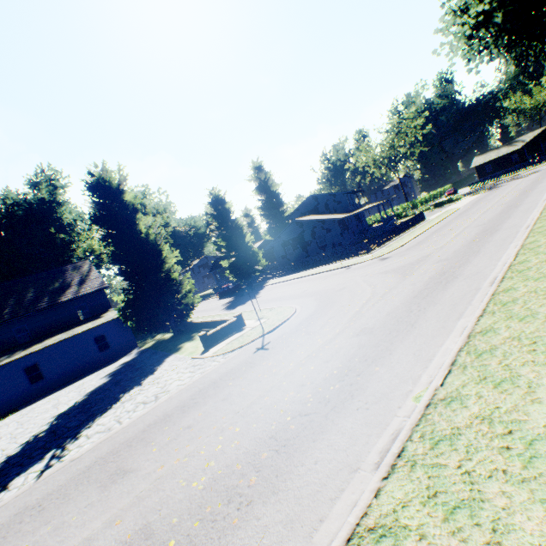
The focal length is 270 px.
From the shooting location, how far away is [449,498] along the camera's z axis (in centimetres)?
350

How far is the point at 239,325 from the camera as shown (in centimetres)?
1700

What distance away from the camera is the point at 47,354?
22.8m

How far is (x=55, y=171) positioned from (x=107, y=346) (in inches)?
1170

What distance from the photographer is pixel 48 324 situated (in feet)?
88.7

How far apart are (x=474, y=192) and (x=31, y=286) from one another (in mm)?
64724

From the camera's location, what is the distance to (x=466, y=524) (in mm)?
3173

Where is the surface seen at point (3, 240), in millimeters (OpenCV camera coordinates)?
(-36258, -4325, 37054)

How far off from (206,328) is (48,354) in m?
13.8

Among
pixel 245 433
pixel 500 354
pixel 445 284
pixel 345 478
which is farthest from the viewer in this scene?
pixel 445 284

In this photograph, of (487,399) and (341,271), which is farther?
(341,271)

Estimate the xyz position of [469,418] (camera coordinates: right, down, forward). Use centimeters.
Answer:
(323, 239, 451)

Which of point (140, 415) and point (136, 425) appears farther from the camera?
point (140, 415)

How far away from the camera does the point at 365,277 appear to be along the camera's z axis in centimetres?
1761

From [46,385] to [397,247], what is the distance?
31275 millimetres

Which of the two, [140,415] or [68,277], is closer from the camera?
[140,415]

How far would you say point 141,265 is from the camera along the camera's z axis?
2315 centimetres

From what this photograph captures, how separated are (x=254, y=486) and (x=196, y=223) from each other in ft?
213

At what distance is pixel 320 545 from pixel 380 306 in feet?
29.3

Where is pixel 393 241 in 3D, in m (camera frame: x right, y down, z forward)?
(12.25, -3.17, 27.85)

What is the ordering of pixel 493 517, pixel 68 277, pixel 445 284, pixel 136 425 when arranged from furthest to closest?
pixel 68 277 > pixel 445 284 > pixel 136 425 > pixel 493 517

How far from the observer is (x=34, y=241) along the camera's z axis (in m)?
35.0

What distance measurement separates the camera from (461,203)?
38114mm
